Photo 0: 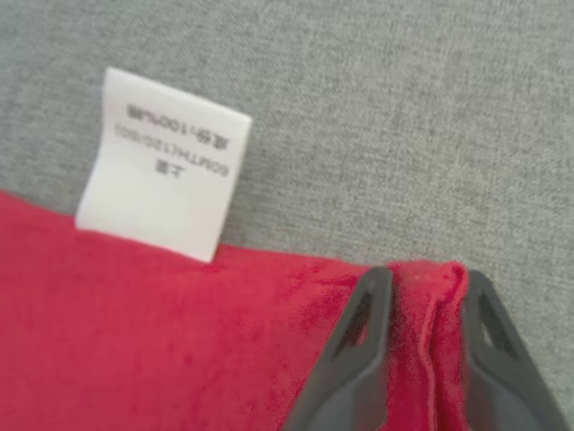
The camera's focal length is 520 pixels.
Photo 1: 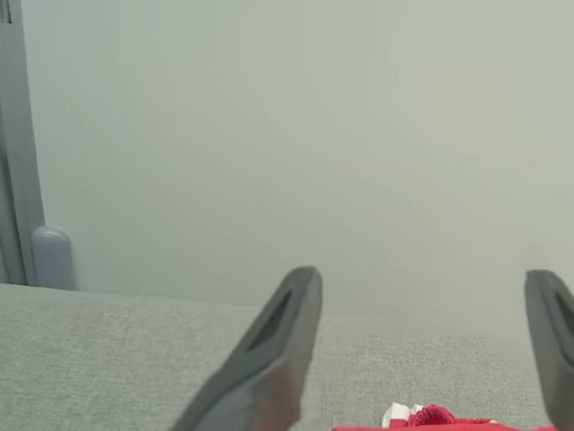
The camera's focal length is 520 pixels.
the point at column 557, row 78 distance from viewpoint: 562 millimeters
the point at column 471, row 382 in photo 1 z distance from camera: 359 millimeters
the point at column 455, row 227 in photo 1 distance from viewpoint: 660 millimeters
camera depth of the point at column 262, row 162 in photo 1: 626 millimeters
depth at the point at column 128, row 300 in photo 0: 110 millimeters
